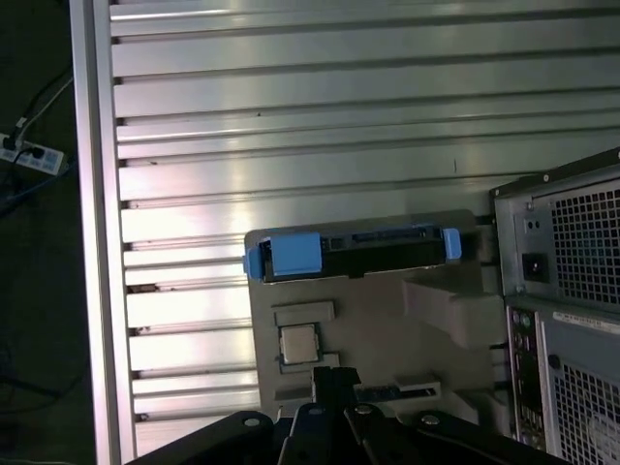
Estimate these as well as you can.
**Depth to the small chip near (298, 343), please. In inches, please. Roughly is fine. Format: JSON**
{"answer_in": 14}

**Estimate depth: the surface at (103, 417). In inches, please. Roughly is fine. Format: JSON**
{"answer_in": 14}

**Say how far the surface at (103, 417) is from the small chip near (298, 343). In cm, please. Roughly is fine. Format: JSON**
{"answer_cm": 20}

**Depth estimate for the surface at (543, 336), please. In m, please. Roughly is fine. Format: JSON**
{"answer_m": 0.30}

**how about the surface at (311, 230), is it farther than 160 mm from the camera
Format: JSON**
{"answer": true}

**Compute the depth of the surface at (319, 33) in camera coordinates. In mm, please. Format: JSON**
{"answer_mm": 375}

